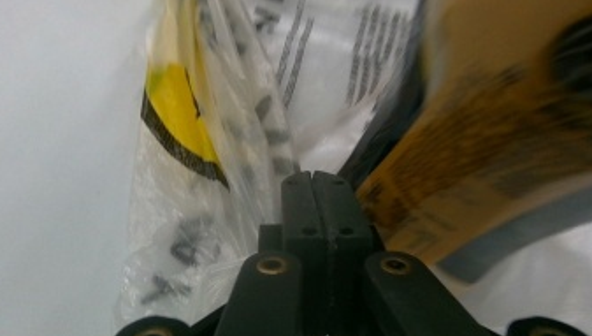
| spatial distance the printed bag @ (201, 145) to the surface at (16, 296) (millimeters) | 82 |
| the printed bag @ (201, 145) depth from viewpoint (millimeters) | 148 |
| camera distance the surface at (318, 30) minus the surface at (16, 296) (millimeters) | 73 |
